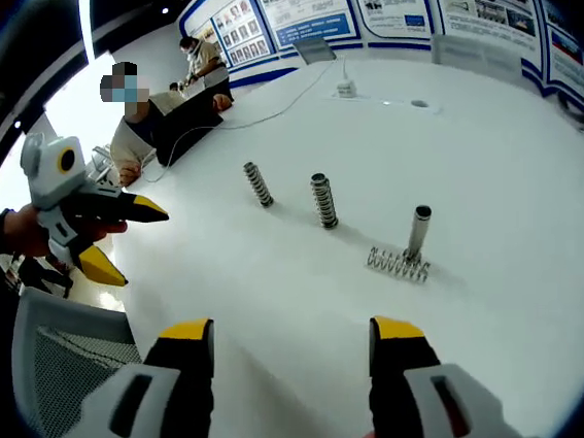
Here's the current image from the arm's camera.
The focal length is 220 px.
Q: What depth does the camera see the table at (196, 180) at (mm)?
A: I'd say 367 millimeters.
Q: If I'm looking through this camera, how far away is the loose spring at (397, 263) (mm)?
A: Approximately 160 millimeters.
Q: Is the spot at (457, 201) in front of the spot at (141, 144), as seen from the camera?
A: yep
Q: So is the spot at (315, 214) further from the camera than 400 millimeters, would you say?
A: nope
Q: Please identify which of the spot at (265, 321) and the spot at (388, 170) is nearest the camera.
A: The spot at (265, 321) is closest.
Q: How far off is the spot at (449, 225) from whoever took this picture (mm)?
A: Around 163 millimeters.
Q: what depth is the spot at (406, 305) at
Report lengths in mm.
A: 135 millimeters or so.
